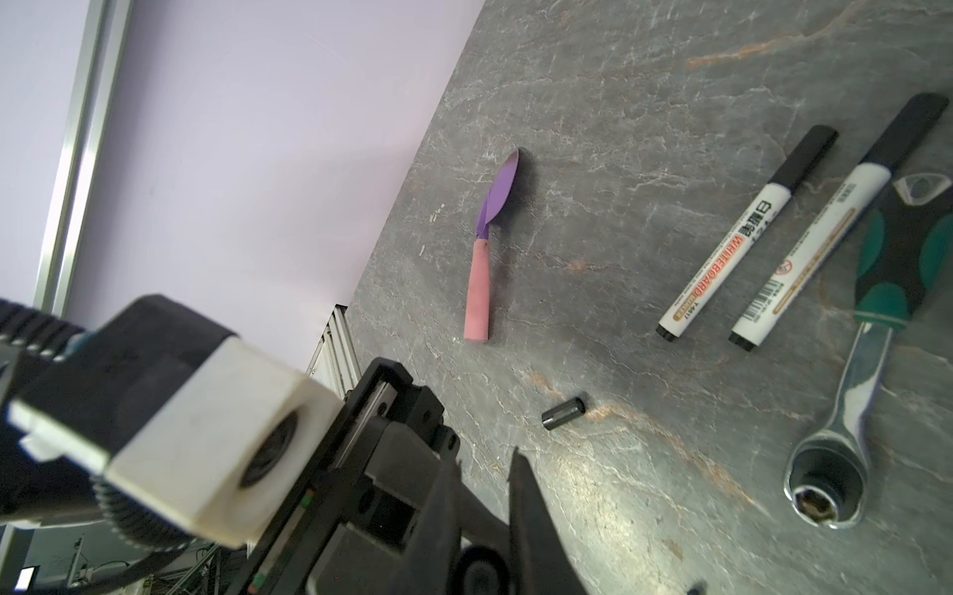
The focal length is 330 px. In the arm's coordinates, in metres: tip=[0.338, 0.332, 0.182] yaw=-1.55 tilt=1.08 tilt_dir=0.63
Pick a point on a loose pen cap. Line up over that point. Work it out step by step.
Loose pen cap: pixel (564, 410)
Going straight down, the gripper lands at: (682, 448)
Offset right in the picture: about -0.075 m
Offset up in the picture: about 0.021 m
Picture right, in the arm's axes = (cos(yaw), sin(yaw)) = (cos(-1.55), sin(-1.55)) = (0.021, -1.000)
Picture up, in the arm's axes = (-sin(yaw), cos(yaw)) = (1.000, 0.021)
Move = offset right * picture right + offset up * picture up = -0.075 * (0.021, -1.000) + 0.021 * (1.000, 0.021) = (0.019, 0.075) m
Goal = tip + move = (0.338, 0.332) + (0.019, 0.075) = (0.357, 0.407) m
Distance to move = sqrt(0.019^2 + 0.075^2) = 0.077 m
Lined up to begin with (within 0.02 m)? 0.077 >= 0.02, so no
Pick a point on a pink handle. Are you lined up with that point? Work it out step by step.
Pink handle: pixel (482, 259)
Going straight down, the gripper lands at: (682, 448)
Offset right in the picture: about -0.157 m
Offset up in the picture: about 0.163 m
Picture right, in the arm's axes = (cos(yaw), sin(yaw)) = (cos(-1.55), sin(-1.55)) = (0.021, -1.000)
Picture up, in the arm's axes = (-sin(yaw), cos(yaw)) = (1.000, 0.021)
Move = offset right * picture right + offset up * picture up = -0.157 * (0.021, -1.000) + 0.163 * (1.000, 0.021) = (0.160, 0.160) m
Goal = tip + move = (0.338, 0.332) + (0.160, 0.160) = (0.498, 0.492) m
Distance to move = sqrt(0.160^2 + 0.160^2) = 0.226 m
Lined up (within 0.02 m)? 0.226 >= 0.02, so no
